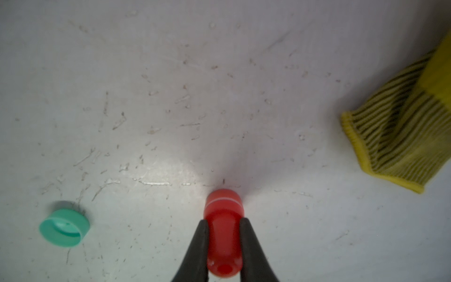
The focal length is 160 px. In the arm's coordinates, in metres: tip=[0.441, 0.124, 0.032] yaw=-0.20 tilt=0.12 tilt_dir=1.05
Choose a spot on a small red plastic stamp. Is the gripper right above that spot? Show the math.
Small red plastic stamp: pixel (223, 234)
Going straight down, the gripper lands at: (223, 227)
Offset right in the picture ≈ 0.000 m
Offset up in the picture ≈ 0.007 m (measured parallel to the ground, though from here the point appears below the landing spot)
Picture right, in the arm's axes = (cos(yaw), sin(yaw)) = (cos(-0.20), sin(-0.20)) = (0.980, -0.199)
Picture up, in the arm's axes = (-sin(yaw), cos(yaw)) = (0.199, 0.980)
Move = offset right · picture right + offset up · picture up = 0.000 · (0.980, -0.199) + 0.007 · (0.199, 0.980) = (0.001, 0.007) m
Goal = tip + move = (0.441, 0.124) + (0.001, 0.007) = (0.442, 0.131) m
Length of the move = √(0.001² + 0.007²) = 0.007 m
Lined up (within 0.02 m)? 0.007 < 0.02, so yes
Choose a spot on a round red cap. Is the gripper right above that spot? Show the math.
Round red cap: pixel (223, 195)
Going straight down, the gripper lands at: (223, 227)
Offset right in the picture ≈ 0.000 m
Offset up in the picture ≈ 0.013 m
Picture right, in the arm's axes = (cos(yaw), sin(yaw)) = (cos(-0.20), sin(-0.20)) = (0.980, -0.199)
Picture up, in the arm's axes = (-sin(yaw), cos(yaw)) = (0.199, 0.980)
Move = offset right · picture right + offset up · picture up = 0.000 · (0.980, -0.199) + 0.013 · (0.199, 0.980) = (0.003, 0.013) m
Goal = tip + move = (0.441, 0.124) + (0.003, 0.013) = (0.444, 0.137) m
Length of the move = √(0.003² + 0.013²) = 0.013 m
Lined up (within 0.02 m)? 0.013 < 0.02, so yes
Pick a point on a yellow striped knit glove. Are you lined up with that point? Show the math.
Yellow striped knit glove: pixel (395, 136)
Going straight down, the gripper lands at: (223, 227)
Offset right in the picture ≈ 0.088 m
Offset up in the picture ≈ 0.054 m
Picture right, in the arm's axes = (cos(yaw), sin(yaw)) = (cos(-0.20), sin(-0.20)) = (0.980, -0.199)
Picture up, in the arm's axes = (-sin(yaw), cos(yaw)) = (0.199, 0.980)
Move = offset right · picture right + offset up · picture up = 0.088 · (0.980, -0.199) + 0.054 · (0.199, 0.980) = (0.097, 0.035) m
Goal = tip + move = (0.441, 0.124) + (0.097, 0.035) = (0.538, 0.159) m
Length of the move = √(0.097² + 0.035²) = 0.103 m
Lined up (within 0.02 m)? 0.103 ≥ 0.02, so no
